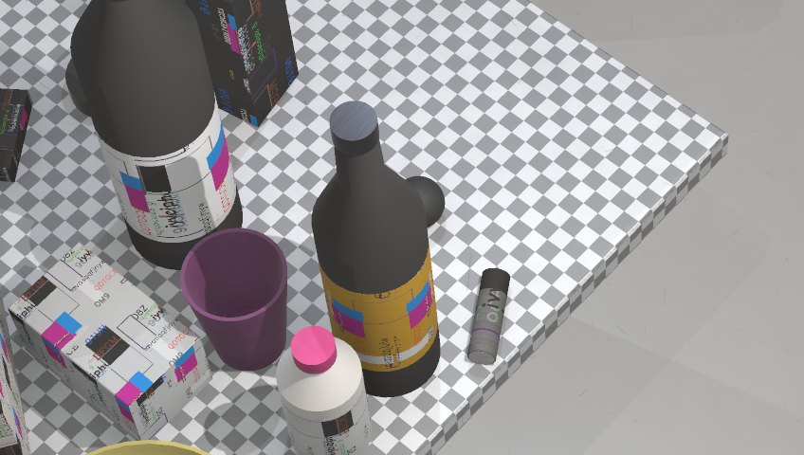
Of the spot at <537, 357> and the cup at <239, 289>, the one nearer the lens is the cup at <239, 289>.
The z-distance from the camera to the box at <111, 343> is 5.4 feet.
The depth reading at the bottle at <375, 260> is 5.0 feet.
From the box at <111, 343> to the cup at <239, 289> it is 0.4 feet.
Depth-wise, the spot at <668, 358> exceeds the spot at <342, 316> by 3.5 feet.
